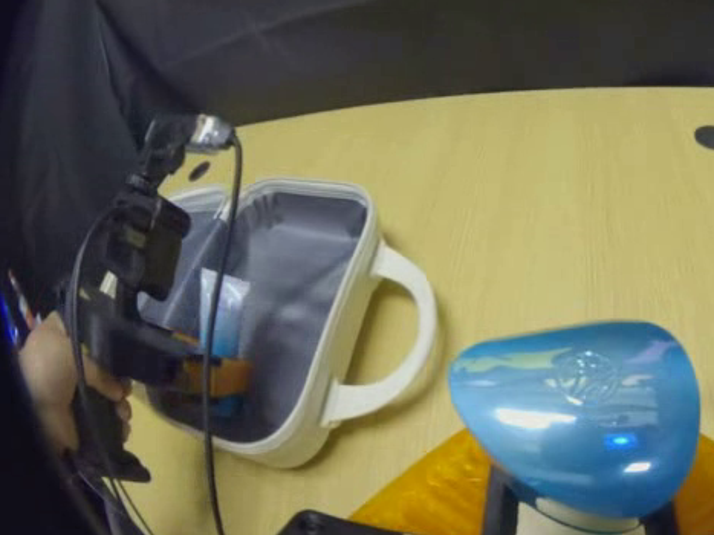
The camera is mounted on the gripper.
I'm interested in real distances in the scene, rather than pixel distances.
measured distance the point at x=415, y=237 to the point at x=415, y=304: 10 cm
camera depth of the point at x=415, y=304: 45 cm
the point at x=508, y=326 → the point at x=555, y=474 length: 33 cm
